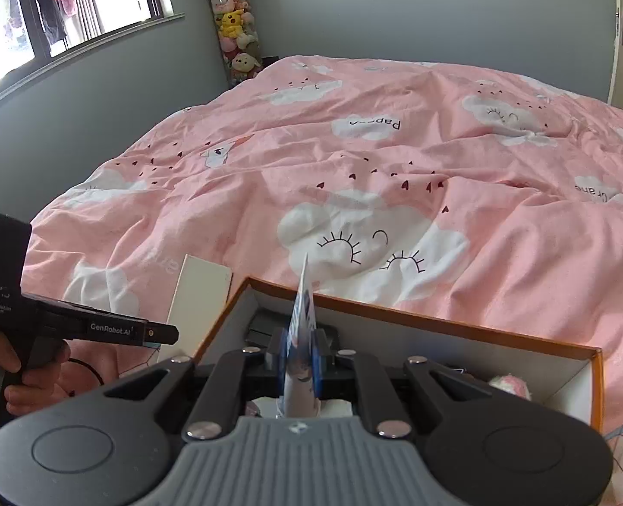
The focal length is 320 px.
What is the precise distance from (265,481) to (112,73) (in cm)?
186.5

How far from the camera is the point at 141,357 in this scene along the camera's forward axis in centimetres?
31.3

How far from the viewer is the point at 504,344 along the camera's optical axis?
19.4 cm

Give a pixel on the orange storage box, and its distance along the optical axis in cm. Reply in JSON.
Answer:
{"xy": [435, 323], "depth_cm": 21.0}

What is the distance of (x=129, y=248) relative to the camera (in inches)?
15.65

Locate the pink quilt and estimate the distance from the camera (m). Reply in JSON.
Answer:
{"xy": [392, 176], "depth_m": 0.440}

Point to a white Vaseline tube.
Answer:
(301, 335)

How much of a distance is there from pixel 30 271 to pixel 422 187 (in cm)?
54.6

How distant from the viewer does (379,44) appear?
1.673 m

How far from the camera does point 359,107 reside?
2.220ft

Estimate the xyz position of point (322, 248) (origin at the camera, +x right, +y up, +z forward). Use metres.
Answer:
(0.014, 0.005, 0.405)

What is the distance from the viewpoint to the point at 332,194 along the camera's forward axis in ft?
1.391

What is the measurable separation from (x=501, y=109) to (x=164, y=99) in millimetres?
1750

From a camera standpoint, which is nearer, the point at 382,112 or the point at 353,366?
the point at 353,366

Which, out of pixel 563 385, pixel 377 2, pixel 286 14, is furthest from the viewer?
pixel 286 14

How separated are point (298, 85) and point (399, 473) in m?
1.024

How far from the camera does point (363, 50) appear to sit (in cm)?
174.2

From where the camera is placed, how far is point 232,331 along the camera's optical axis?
25.2cm

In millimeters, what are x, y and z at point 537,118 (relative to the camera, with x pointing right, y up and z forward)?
(555, 329, 599)

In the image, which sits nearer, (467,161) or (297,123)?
(467,161)
